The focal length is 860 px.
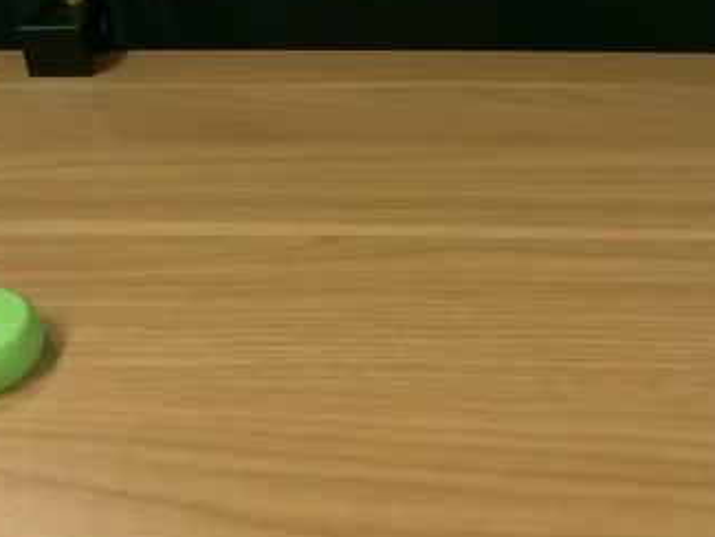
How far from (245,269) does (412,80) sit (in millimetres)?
228

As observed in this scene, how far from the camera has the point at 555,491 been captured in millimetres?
287

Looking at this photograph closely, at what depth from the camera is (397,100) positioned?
0.542m

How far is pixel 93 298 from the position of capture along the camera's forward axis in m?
0.377

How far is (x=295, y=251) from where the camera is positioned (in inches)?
15.95

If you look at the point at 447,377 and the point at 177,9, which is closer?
the point at 447,377

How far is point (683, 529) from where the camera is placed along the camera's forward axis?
0.274 m

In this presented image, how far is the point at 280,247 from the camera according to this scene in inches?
16.10

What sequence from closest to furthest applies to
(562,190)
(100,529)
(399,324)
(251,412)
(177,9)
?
(100,529) < (251,412) < (399,324) < (562,190) < (177,9)

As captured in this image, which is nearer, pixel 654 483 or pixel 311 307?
pixel 654 483

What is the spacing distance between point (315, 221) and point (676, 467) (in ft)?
0.683

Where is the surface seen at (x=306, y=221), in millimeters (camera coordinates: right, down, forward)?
(-25, -23, 427)

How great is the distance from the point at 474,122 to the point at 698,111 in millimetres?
138

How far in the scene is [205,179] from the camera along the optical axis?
0.462 metres

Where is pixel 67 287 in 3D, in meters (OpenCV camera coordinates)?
(-0.131, 0.009, 0.384)

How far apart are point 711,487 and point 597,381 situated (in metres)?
0.059

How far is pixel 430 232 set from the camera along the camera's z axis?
0.418m

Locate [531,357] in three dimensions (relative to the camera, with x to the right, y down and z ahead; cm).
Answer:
(6.9, 3.6, 34.2)

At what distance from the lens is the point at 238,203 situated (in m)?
0.442

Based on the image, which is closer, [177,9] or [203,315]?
[203,315]

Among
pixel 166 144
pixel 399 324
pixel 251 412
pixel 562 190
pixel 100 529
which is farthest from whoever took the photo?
pixel 166 144

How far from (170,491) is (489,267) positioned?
180mm

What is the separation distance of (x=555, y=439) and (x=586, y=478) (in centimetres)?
2.0
